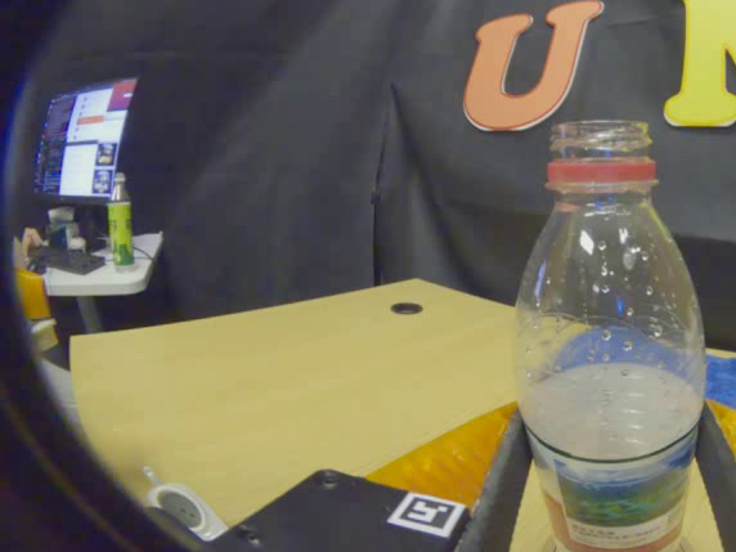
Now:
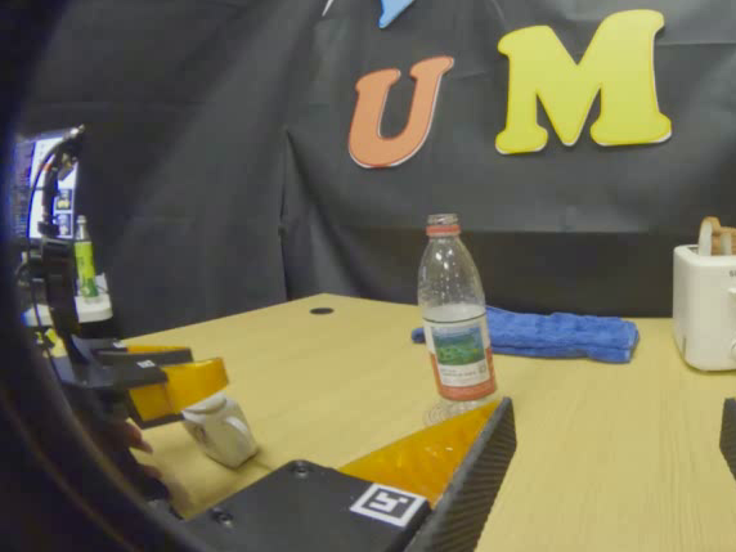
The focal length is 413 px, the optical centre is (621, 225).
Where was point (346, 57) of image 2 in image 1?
[466, 3]
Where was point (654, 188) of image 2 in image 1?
out of view
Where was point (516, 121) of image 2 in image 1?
[696, 83]
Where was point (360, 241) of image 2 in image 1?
[469, 220]
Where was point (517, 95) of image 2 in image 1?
[698, 50]
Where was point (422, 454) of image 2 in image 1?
on the gripper
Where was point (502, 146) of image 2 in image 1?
[673, 114]
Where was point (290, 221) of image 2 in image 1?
[385, 188]
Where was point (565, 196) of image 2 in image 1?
out of view
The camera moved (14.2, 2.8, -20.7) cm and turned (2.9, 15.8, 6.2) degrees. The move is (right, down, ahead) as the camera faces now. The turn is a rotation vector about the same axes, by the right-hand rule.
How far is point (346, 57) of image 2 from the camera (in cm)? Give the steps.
In image 1: (466, 3)
Lens distortion: too large to triangulate
Depth ≈ 98.8 cm
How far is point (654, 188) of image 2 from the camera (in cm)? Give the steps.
In image 1: out of view, so can't triangulate
Depth ≈ 71.5 cm
